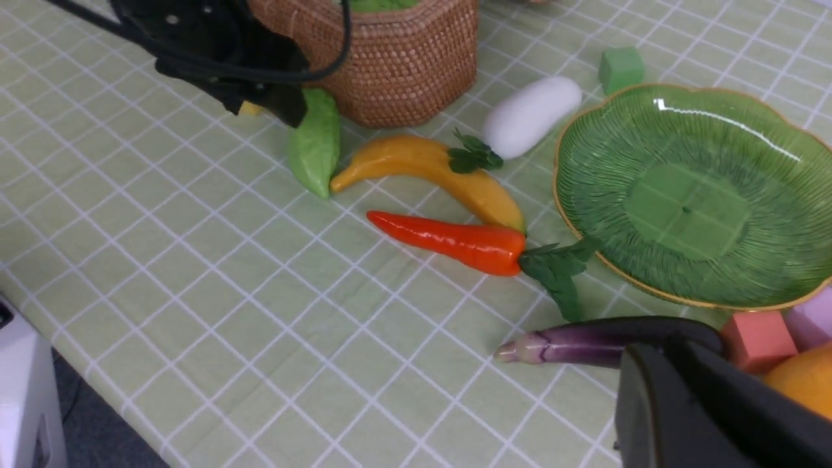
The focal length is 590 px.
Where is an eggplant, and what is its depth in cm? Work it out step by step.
Pixel: (590, 342)
Opposite edges: (494, 353), (719, 333)
Span in the image = sqrt((719 - 494)^2 + (353 - 333)^2) = 226 px
Real span ≈ 16.3 cm
Depth = focal length * real span / span in the image = 590 * 16.3 / 226 = 42.6 cm
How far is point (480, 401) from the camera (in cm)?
44.6
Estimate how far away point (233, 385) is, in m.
0.461
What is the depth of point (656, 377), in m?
0.094
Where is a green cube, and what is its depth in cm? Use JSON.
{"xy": [622, 64], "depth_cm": 61.1}
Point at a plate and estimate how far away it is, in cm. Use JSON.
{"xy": [694, 177], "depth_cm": 56.0}
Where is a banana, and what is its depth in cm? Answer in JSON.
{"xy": [400, 155], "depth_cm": 56.0}
